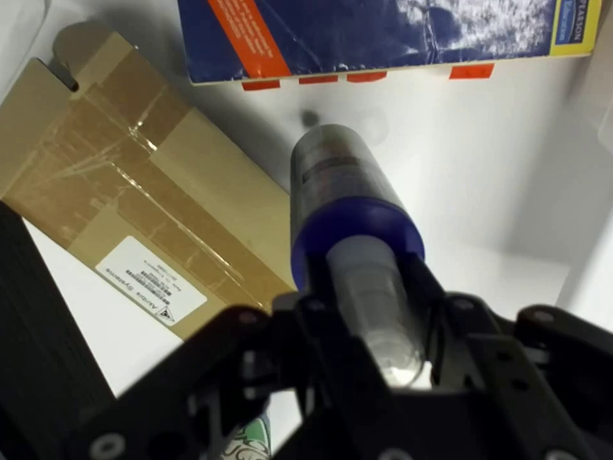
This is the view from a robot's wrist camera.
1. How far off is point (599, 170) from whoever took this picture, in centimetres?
approx. 36.0 cm
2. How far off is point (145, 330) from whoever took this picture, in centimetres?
approx. 43.3 cm
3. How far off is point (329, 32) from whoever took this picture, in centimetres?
approx. 28.2 cm
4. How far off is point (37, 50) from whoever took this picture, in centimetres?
approx. 32.3 cm
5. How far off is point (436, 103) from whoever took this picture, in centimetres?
approx. 34.3 cm
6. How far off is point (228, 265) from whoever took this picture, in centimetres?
approx. 33.2 cm
